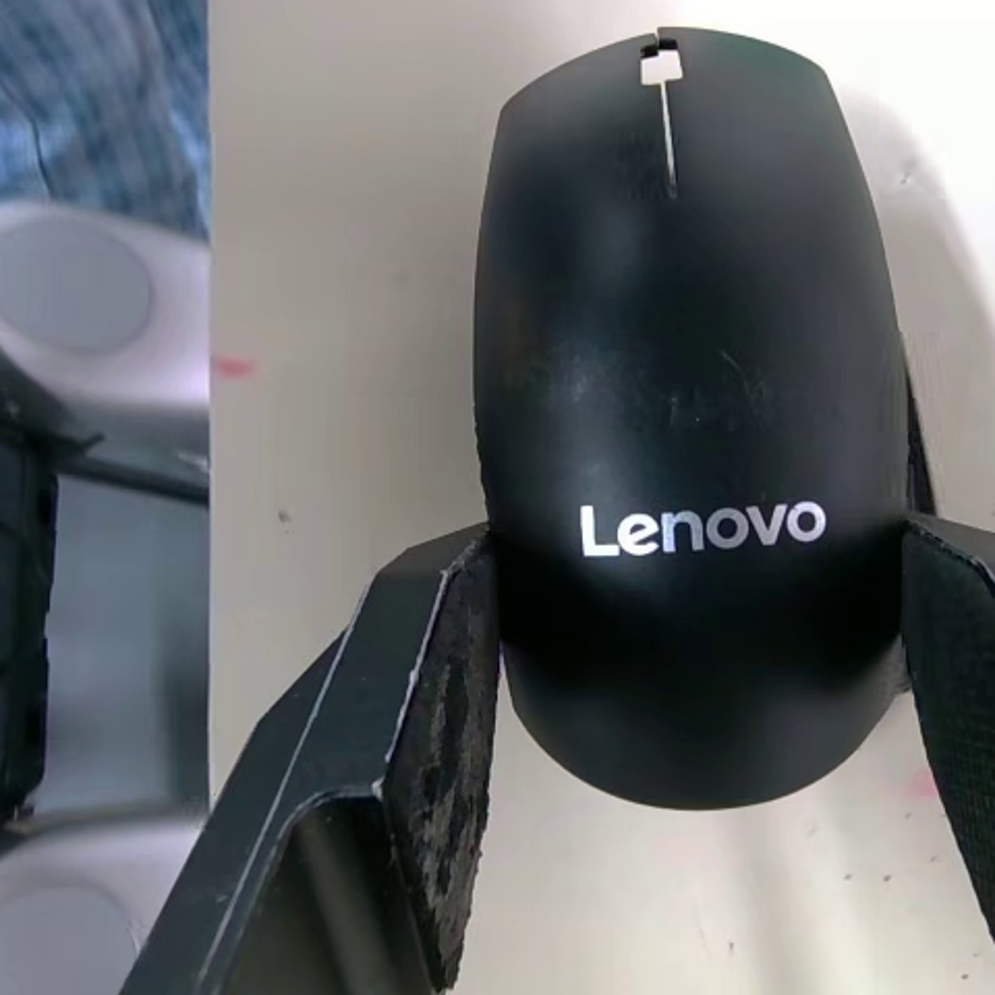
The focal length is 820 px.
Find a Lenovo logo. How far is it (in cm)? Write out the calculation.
Position in the image: (680, 529)
Edges: (581, 532), (823, 527)
Size in pixels = sqrt((823 - 581)^2 + (532 - 527)^2) = 242 px
Physical size ≈ 2.6 cm
Distance from the camera = focal length * physical size / size in pixels = 820 * 2.6 / 242 = 8.8 cm
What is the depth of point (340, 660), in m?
0.07
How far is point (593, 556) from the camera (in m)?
0.09
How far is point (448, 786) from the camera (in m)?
0.07
